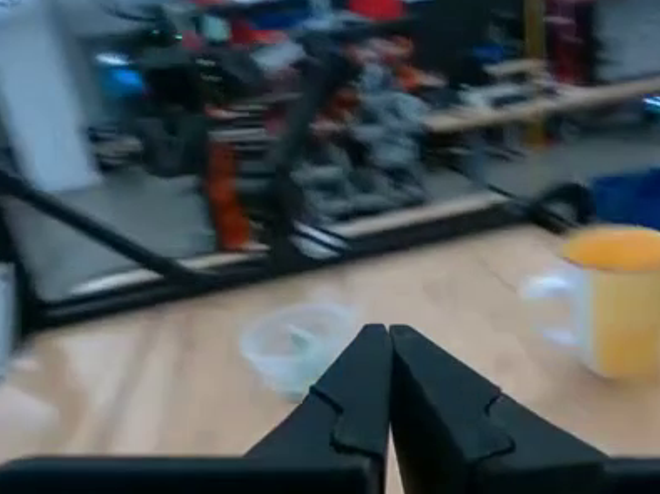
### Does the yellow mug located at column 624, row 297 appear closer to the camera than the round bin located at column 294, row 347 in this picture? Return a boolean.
true

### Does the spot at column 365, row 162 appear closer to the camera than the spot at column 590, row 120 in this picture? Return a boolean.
true

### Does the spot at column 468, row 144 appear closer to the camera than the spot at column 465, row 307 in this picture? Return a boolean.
false

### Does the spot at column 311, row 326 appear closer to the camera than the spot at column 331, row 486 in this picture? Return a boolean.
false

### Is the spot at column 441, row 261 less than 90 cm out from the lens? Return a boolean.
true

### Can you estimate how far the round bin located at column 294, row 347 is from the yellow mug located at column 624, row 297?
27.7 cm

